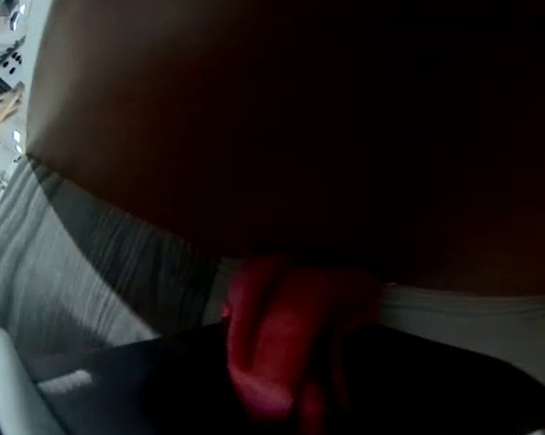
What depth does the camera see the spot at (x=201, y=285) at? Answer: About 14.4 cm from the camera.
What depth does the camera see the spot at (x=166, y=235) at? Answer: About 11.8 cm from the camera.
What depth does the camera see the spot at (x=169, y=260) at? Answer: About 12.0 cm from the camera.
